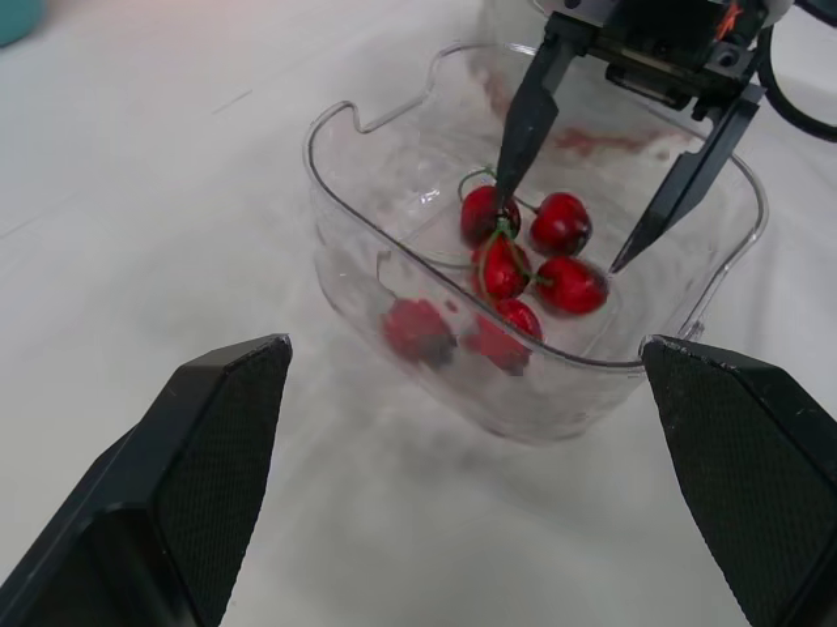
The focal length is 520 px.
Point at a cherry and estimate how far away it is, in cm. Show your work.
Position in the image: (563, 229)
Opposite edges: (550, 254), (576, 197)
Span in the image = √((576 - 550)² + (254 - 197)²) = 63 px
Real span ≈ 3.2 cm
Depth = focal length × real span / span in the image = 520 × 3.2 / 63 = 26.4 cm
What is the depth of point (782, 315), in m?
0.268
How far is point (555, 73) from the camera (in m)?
0.186
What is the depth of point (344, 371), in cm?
21.8
